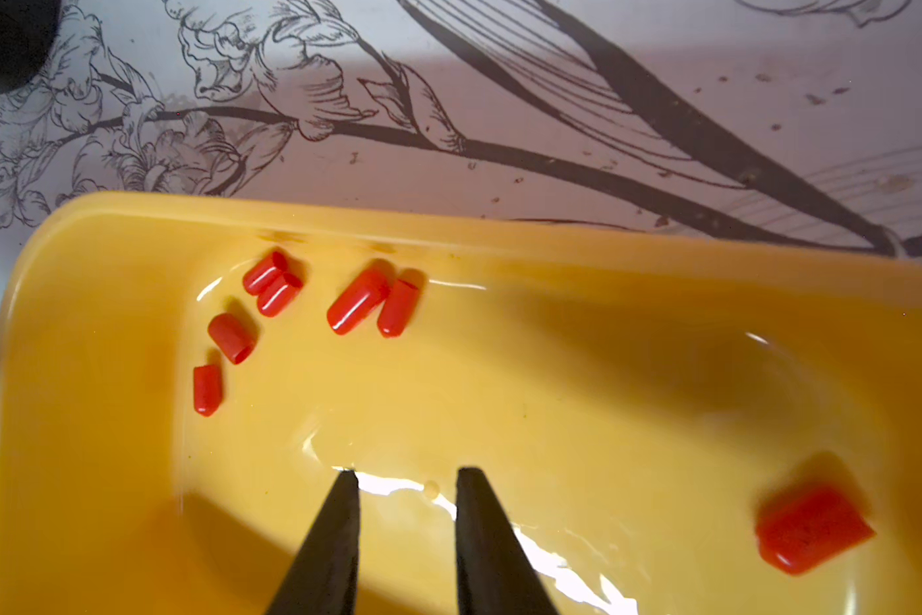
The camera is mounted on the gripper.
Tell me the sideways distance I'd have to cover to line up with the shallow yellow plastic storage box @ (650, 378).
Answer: right: 6.7 cm
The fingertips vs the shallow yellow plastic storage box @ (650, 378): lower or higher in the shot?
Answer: lower
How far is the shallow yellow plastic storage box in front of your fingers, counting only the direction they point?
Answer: 3.3 cm
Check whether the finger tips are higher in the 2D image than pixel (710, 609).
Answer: yes
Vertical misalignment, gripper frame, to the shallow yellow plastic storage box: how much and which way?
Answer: up: 0.1 cm
